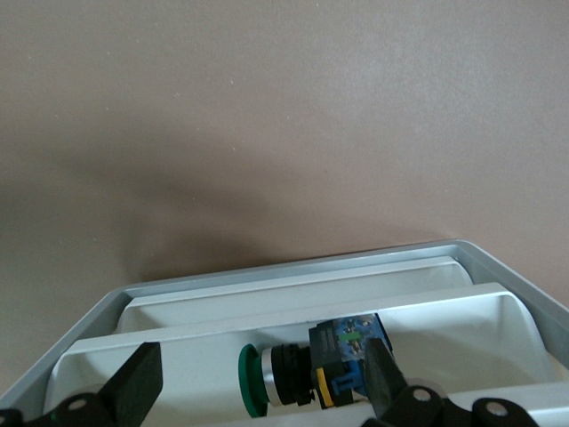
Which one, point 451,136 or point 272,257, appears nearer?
point 451,136

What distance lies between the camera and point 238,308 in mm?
253

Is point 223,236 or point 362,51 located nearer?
point 362,51

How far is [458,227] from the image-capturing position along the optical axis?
0.865ft

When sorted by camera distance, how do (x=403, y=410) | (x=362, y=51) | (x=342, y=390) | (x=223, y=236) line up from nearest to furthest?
(x=403, y=410), (x=342, y=390), (x=362, y=51), (x=223, y=236)

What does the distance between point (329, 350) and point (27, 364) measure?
0.31 m

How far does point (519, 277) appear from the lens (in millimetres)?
195

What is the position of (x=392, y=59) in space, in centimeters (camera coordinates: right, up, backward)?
(7.0, 10.6, -22.9)

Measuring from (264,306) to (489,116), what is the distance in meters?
0.21

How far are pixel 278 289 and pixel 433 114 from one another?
6.59 inches

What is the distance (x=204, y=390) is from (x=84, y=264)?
16.1 cm

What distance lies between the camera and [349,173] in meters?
0.25

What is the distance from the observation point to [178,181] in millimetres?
260

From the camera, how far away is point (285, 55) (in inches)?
9.07

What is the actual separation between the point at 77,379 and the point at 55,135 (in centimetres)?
17.1

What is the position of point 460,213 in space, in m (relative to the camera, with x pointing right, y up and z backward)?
(0.131, 0.003, -0.260)

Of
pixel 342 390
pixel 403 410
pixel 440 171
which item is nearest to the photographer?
pixel 403 410

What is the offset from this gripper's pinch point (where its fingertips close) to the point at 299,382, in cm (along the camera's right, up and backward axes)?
(1.6, -1.9, -0.4)

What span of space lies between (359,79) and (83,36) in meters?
0.19

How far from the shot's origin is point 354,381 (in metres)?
0.16

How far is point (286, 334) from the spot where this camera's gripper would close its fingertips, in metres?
0.03

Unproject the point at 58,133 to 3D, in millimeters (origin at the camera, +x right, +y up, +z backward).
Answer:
(-168, 61, -251)

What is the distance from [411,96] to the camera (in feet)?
0.77

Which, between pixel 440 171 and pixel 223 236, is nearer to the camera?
pixel 440 171

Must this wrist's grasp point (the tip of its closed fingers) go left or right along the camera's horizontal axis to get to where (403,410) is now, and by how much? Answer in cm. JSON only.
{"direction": "right", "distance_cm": 4.3}

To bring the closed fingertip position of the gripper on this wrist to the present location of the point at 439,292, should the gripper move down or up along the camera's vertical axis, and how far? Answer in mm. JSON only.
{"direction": "up", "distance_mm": 21}

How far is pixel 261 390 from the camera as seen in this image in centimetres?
17.0
